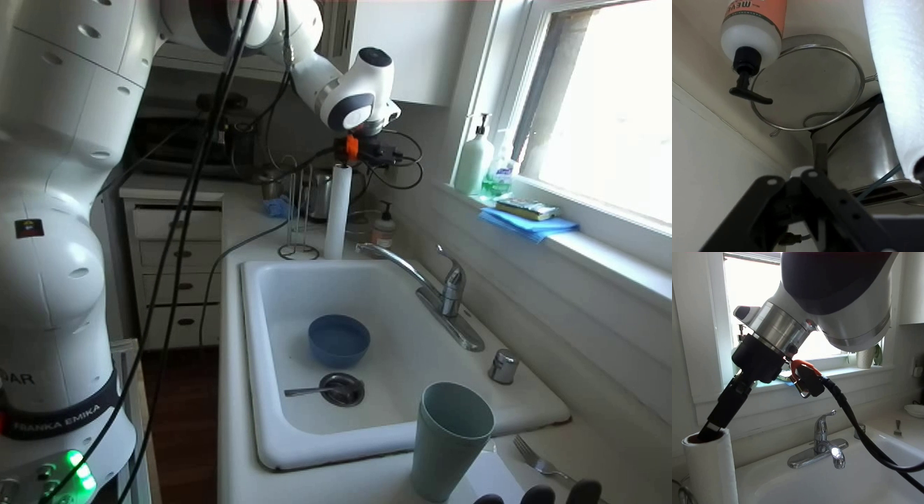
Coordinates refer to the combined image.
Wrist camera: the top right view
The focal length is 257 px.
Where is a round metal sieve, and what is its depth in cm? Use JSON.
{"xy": [806, 87], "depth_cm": 47.6}
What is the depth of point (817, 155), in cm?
14.4
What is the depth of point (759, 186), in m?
0.112
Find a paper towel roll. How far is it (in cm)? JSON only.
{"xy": [923, 84], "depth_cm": 14.9}
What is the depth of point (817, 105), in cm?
52.4
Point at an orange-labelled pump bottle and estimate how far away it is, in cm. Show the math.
Location: (751, 38)
Opposite edges: (721, 44), (780, 52)
Size in the image = √((780 - 721)² + (52 - 44)²) = 60 px
True size ≈ 6.0 cm
Depth = focal length · true size / size in the image = 257 · 6.0 / 60 = 25.7 cm
